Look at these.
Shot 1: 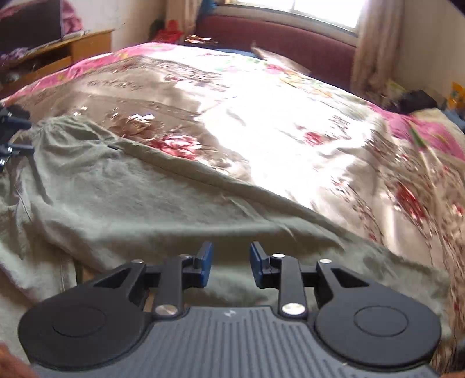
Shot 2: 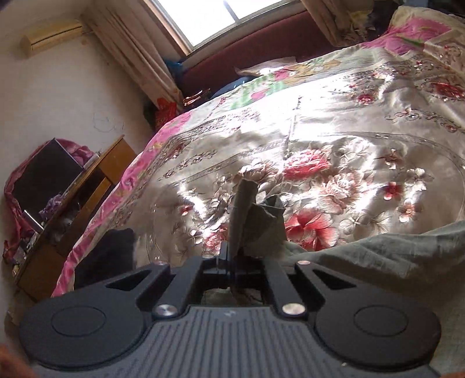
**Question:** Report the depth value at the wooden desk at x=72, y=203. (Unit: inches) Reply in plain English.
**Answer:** Looks like 46.8 inches.

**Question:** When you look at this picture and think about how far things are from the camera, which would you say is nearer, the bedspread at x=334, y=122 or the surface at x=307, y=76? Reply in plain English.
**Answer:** Should be the bedspread at x=334, y=122.

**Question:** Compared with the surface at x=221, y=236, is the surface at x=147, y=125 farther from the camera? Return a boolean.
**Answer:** True

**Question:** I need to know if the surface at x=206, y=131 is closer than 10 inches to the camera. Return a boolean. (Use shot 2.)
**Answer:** False

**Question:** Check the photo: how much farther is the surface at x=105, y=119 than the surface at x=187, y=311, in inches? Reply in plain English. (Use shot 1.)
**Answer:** Around 12.7 inches deeper.

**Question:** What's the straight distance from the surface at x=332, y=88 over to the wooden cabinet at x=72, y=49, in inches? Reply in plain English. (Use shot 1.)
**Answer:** Roughly 63.3 inches in a straight line.

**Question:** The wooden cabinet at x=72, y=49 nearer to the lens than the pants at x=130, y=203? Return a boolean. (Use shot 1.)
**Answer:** False

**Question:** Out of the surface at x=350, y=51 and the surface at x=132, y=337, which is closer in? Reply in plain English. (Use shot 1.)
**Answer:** The surface at x=132, y=337 is in front.

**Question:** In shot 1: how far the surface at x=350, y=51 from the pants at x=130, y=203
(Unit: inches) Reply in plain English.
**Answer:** The distance is about 80.0 inches.

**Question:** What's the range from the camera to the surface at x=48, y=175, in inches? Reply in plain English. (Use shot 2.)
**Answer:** It's 49.5 inches away.

